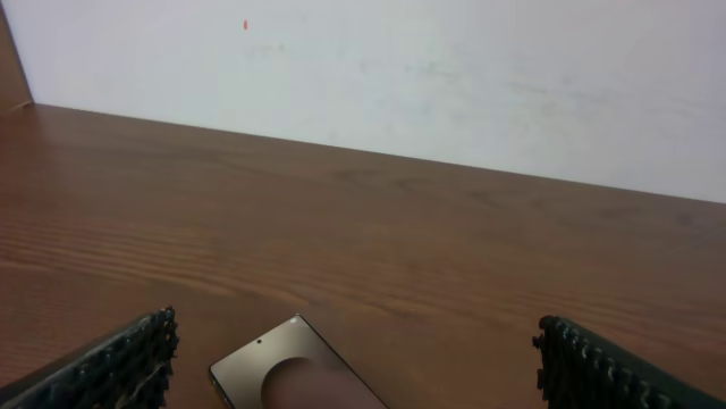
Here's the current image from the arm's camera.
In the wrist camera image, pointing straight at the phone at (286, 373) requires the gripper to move down.
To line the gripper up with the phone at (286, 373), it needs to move 54 millimetres to the left.
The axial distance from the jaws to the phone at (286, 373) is 105 millimetres.
